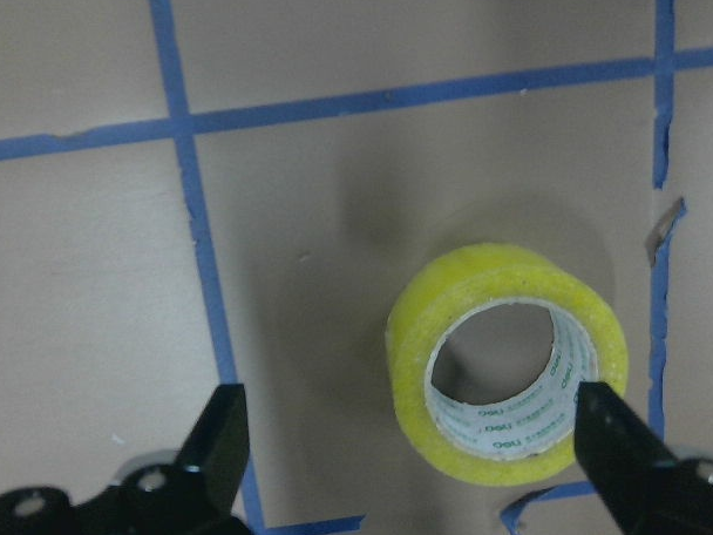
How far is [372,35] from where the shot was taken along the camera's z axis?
0.259 metres

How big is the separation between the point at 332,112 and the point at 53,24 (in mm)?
133

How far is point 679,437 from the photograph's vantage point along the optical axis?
1.051 ft

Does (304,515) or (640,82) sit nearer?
(640,82)

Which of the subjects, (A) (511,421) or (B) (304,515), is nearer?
(A) (511,421)

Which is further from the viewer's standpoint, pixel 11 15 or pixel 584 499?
pixel 584 499

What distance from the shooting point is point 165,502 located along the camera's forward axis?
0.306ft

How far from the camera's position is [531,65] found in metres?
0.264

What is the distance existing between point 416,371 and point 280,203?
10.7 cm

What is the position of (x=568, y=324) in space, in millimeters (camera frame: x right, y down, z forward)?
(105, 28, 271)

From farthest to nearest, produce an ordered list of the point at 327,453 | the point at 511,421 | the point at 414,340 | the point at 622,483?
the point at 327,453, the point at 511,421, the point at 414,340, the point at 622,483

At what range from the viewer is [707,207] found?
0.934 feet

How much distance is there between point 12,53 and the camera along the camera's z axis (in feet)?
0.840

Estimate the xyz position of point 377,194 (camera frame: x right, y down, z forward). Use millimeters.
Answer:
(10, -37, 278)

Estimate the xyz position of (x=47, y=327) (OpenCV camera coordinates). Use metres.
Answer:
(-0.162, 0.032, 0.291)

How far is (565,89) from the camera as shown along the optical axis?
0.267 meters

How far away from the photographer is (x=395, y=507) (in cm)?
32.7

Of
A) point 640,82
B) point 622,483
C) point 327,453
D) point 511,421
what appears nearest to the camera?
point 622,483

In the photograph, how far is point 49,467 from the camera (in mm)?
313

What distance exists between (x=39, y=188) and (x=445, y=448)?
0.234 m

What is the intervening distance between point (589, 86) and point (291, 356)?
206 mm

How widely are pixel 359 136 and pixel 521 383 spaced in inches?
6.45

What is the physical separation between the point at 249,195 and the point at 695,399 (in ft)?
0.913
